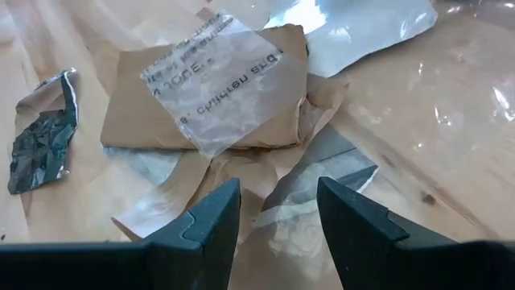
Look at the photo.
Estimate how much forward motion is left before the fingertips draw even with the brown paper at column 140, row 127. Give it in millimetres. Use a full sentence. Moving straight along its axis, the tool tip reaches the level of the brown paper at column 140, row 127 after 51 mm.
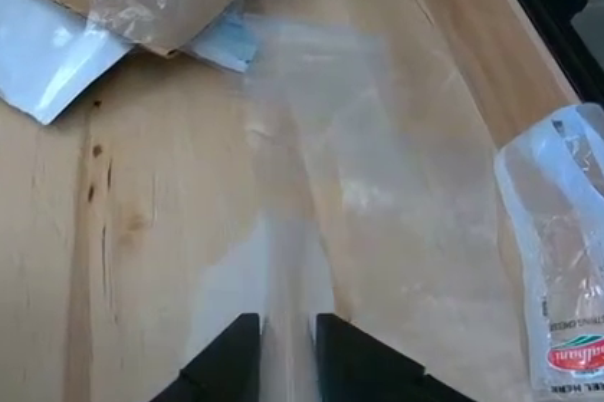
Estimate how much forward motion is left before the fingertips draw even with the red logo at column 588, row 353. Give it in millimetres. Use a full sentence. Moving straight along its axis, the tool tip reaches the level of the red logo at column 588, row 353 after 32 mm.
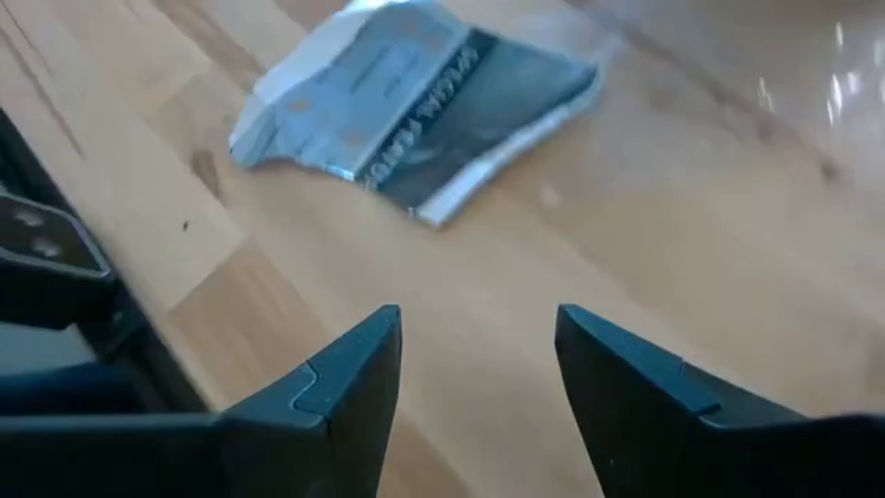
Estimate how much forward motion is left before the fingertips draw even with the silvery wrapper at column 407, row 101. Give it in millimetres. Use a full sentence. Moving straight along its axis, the tool tip reaches the level of the silvery wrapper at column 407, row 101 after 114 mm.
